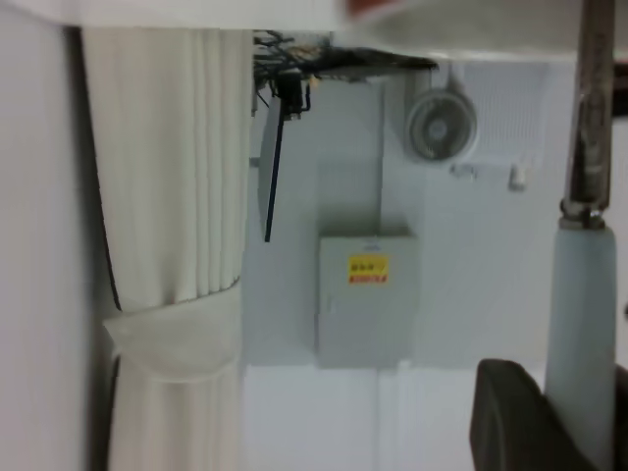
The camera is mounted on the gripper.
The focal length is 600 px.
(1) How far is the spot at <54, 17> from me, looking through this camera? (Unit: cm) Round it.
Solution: 59 cm
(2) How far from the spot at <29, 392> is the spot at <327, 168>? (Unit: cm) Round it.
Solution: 241 cm
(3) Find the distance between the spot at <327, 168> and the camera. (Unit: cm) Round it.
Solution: 291 cm
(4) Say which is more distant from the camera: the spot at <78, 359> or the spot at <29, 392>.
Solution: the spot at <78, 359>
